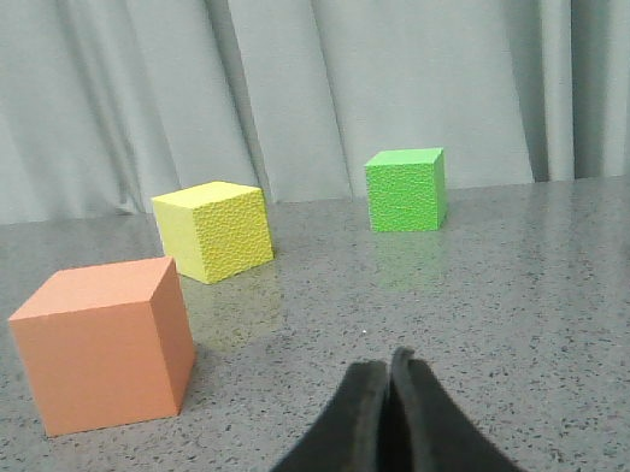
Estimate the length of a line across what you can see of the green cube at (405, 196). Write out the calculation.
True span ≈ 7.4 cm
Edge pixels: (403, 149), (408, 230)
Span in pixels = √((408 - 403)² + (230 - 149)²) = 81 px
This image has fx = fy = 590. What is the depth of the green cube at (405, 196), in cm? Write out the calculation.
Depth = focal length × true span / span in pixels = 590 × 7.4 / 81 = 53.9 cm
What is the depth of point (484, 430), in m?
0.254
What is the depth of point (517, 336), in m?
0.325
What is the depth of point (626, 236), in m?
0.452
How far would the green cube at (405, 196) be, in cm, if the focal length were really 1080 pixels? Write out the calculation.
Depth = focal length × true span / span in pixels = 1080 × 7.4 / 81 = 98.7 cm
